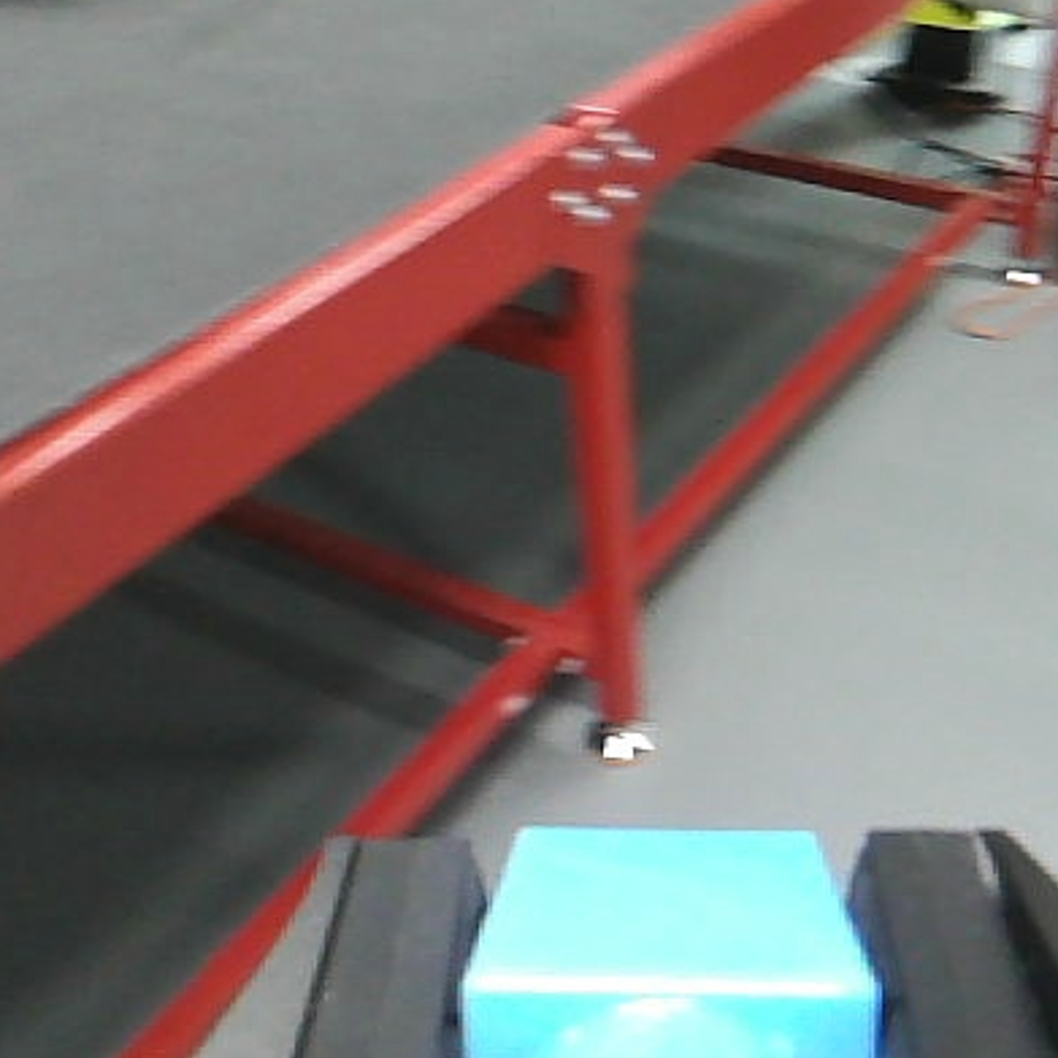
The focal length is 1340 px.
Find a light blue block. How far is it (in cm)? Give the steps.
Position in the image: (672, 994)
Endpoints: (466, 1042), (874, 1047)
Apparent span = sqrt((874 - 466)^2 + (1047 - 1042)^2) = 408 px
Actual span: about 3.1 cm
Distance = focal length * actual span / apparent span = 1340 * 3.1 / 408 = 10.2 cm
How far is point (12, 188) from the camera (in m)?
1.07
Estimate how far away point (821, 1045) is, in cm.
10.0
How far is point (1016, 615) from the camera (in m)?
1.77
